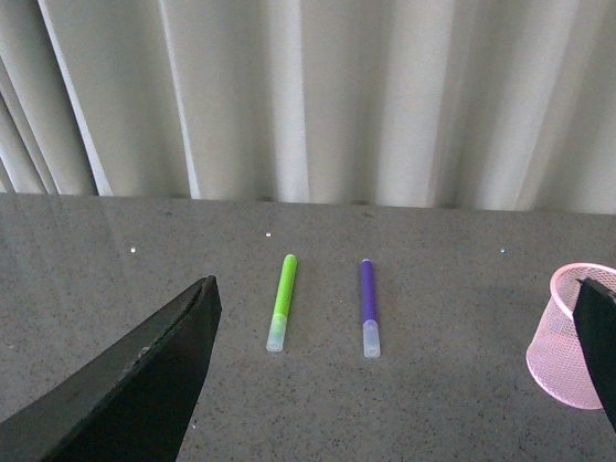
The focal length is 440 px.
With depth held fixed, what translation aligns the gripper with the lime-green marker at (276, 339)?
Left by 8.4cm, then down by 26.4cm
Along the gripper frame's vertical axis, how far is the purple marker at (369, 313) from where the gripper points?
Down by 26.7cm
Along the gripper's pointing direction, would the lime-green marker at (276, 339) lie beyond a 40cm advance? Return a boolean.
False
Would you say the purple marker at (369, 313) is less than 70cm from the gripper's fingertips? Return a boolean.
True
